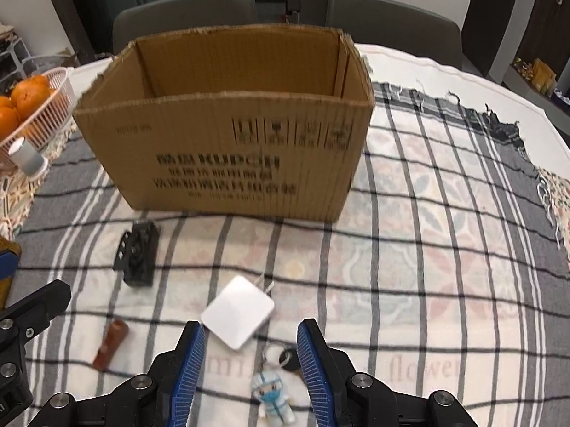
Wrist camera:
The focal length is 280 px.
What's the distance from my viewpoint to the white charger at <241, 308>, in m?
~0.236 m
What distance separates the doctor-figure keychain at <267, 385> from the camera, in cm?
~20.6 cm
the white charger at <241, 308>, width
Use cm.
~5.4 cm
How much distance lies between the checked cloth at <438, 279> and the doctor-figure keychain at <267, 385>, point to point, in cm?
~20.4 cm
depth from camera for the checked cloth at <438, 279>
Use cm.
~25.0 cm
